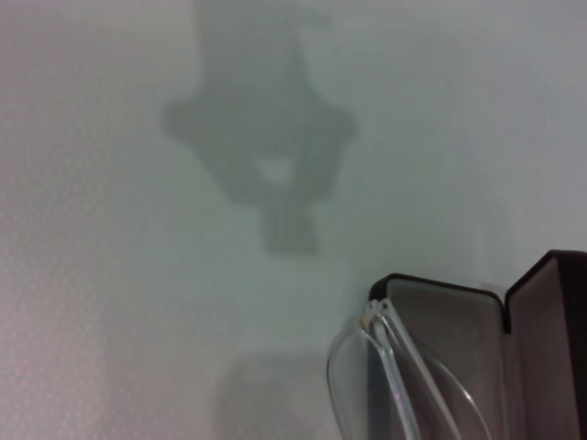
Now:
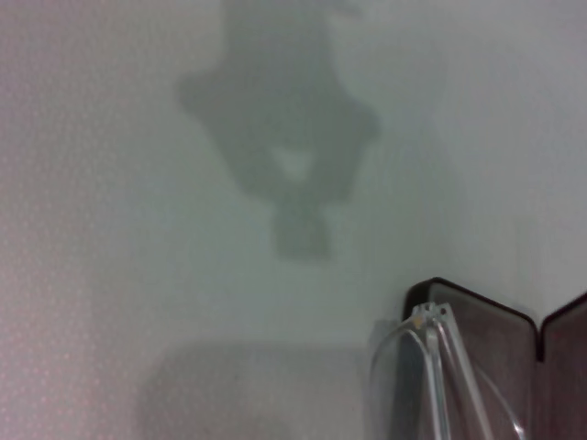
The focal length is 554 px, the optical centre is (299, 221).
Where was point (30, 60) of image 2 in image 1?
[37, 116]
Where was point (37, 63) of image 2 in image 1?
[43, 119]
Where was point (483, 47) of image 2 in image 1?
[466, 46]
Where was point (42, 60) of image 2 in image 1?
[47, 115]
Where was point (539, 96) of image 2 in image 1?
[527, 87]
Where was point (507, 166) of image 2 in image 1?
[495, 159]
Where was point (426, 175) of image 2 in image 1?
[411, 178]
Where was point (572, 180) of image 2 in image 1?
[565, 165]
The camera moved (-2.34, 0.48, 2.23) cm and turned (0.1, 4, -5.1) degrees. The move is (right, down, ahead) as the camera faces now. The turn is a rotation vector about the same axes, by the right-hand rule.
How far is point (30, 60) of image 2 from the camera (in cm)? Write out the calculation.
In image 1: (37, 116)
Lens distortion: small
With the camera's turn undone = (37, 116) rotated by (-0.1, -4, 5.1) degrees = (-1, 88)
Disparity in x = -1 - 30 = -31 px
Pixels from centre = -1 - 299 = -300 px
Depth = (focal length * move right - pixels from centre * move ahead) / disparity = (554 * (-2.34) - (-300) * 2.23) / (-31) = (-1296.36 - (-669)) / (-31) = -627.36 / (-31) = 20.2 cm
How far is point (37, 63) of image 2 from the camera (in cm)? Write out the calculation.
In image 1: (43, 119)
Lens distortion: small
With the camera's turn undone = (43, 119) rotated by (-0.1, -4, 5.1) degrees = (5, 92)
Disparity in x = 5 - 37 = -32 px
Pixels from centre = 5 - 299 = -294 px
Depth = (focal length * move right - pixels from centre * move ahead) / disparity = (554 * (-2.34) - (-294) * 2.23) / (-32) = (-1296.36 - (-655.62)) / (-32) = -640.74 / (-32) = 20.0 cm
